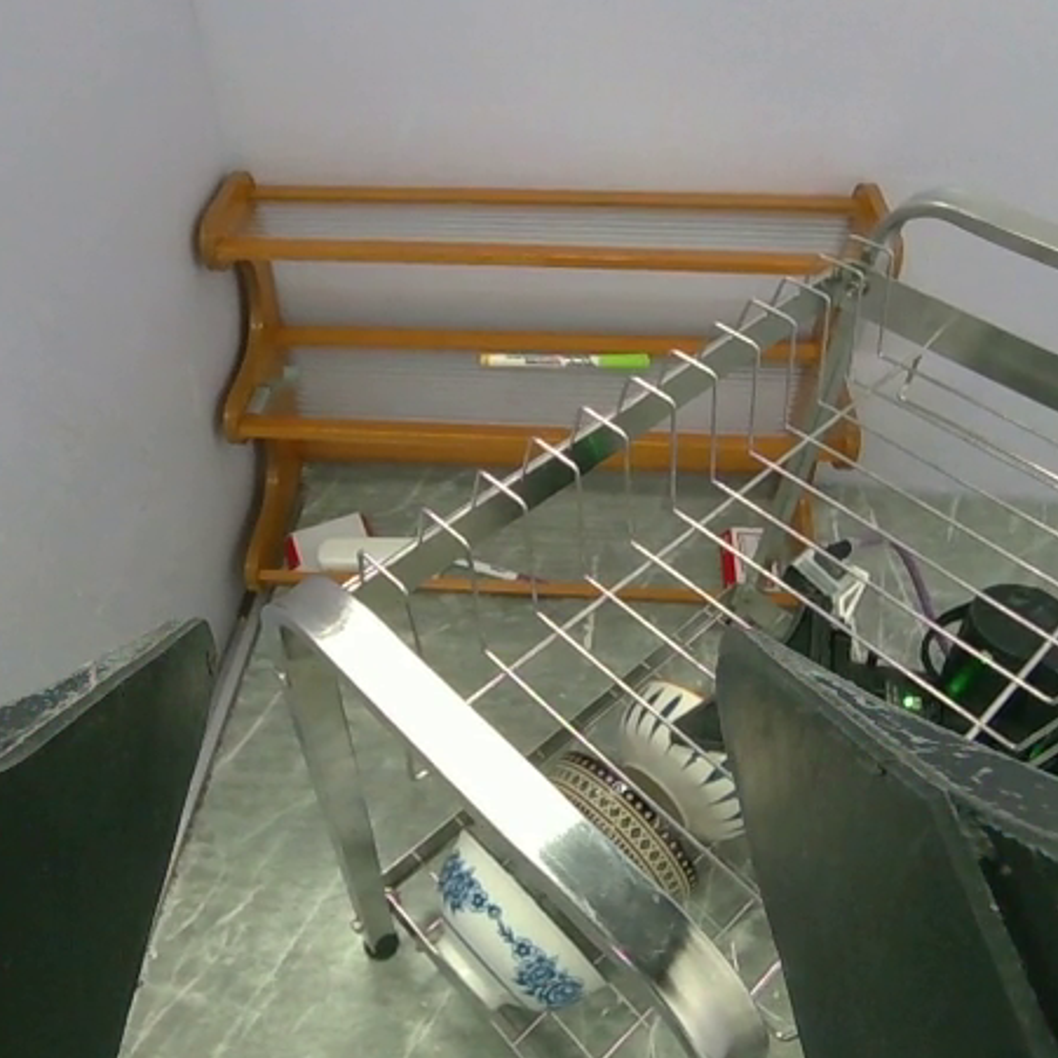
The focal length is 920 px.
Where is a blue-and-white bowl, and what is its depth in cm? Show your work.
Position in the image: (505, 960)
Opposite edges: (439, 874), (558, 1007)
Size in pixels = √((558 - 439)² + (1007 - 874)²) = 178 px
Physical size ≈ 9.3 cm
Depth = focal length · physical size / size in pixels = 920 · 9.3 / 178 = 48.1 cm
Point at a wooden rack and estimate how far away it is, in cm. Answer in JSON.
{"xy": [533, 202], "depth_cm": 71.3}
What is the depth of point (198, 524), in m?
0.720
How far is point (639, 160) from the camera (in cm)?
69.8
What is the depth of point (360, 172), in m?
0.728
